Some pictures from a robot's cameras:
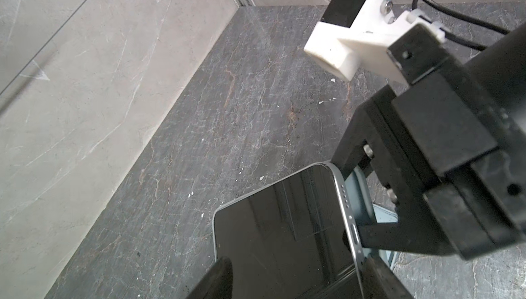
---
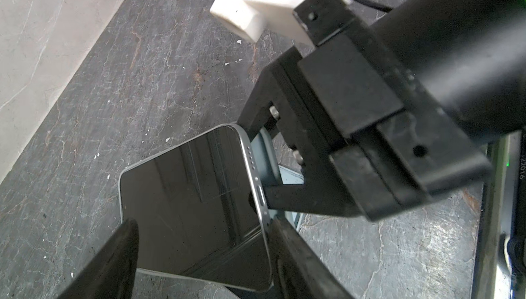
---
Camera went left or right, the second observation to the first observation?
Left.
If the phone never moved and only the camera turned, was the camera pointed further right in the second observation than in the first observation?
Yes.
